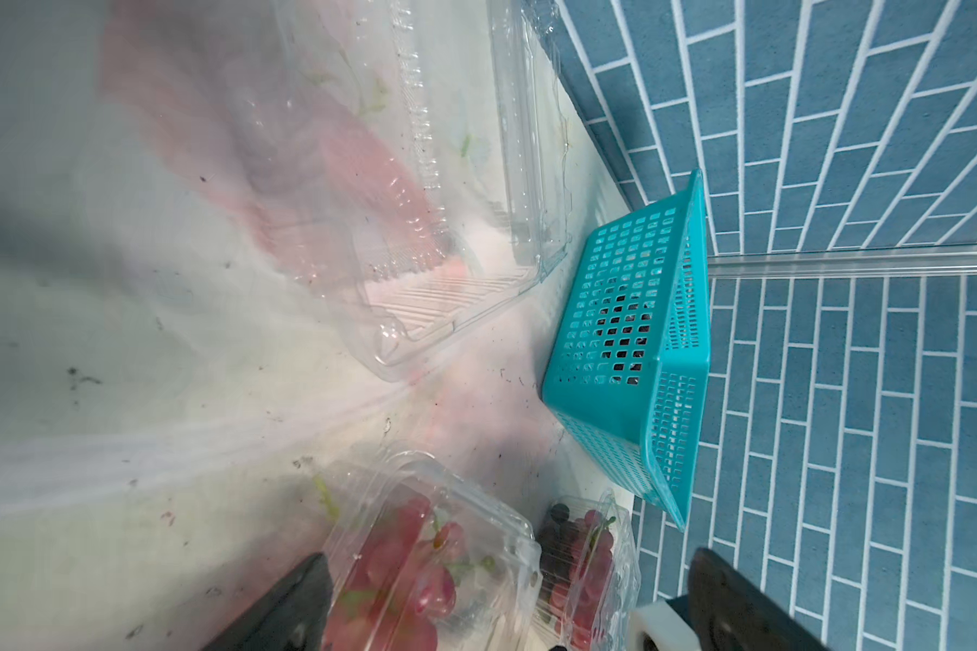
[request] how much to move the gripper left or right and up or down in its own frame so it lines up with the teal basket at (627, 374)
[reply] To line the gripper up with the teal basket at (627, 374) in its own frame, it should move 88 millimetres to the right and 53 millimetres down.
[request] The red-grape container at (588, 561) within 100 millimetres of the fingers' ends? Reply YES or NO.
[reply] NO
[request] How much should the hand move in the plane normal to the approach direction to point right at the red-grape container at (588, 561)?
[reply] Move 67 millimetres to the right and 209 millimetres down.
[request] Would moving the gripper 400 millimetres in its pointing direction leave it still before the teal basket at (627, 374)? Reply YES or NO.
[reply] NO
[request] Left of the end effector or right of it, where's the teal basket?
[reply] Right, judging by the image.
